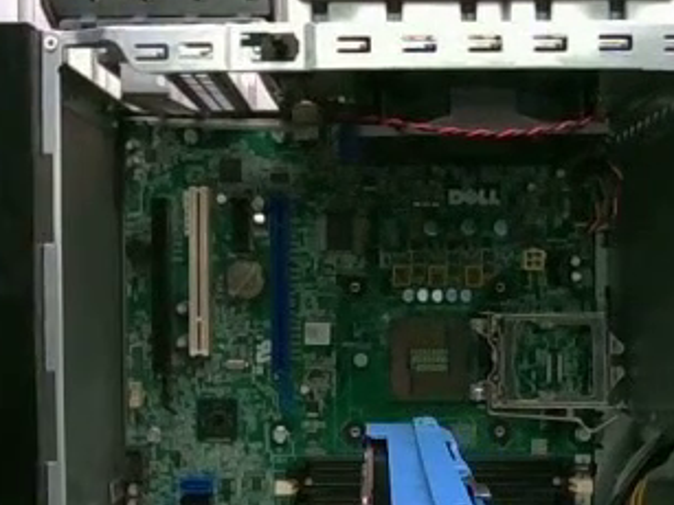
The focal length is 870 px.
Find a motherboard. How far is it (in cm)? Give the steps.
Location: (323, 284)
Edges: (127, 354), (608, 349)
Size in pixels = √((608 - 127)² + (354 - 349)²) = 481 px
True size ≈ 24.4 cm
Depth = focal length × true size / size in pixels = 870 × 24.4 / 481 = 44.1 cm
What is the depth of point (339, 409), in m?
0.451
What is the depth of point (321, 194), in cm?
44.8
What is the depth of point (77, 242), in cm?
38.1
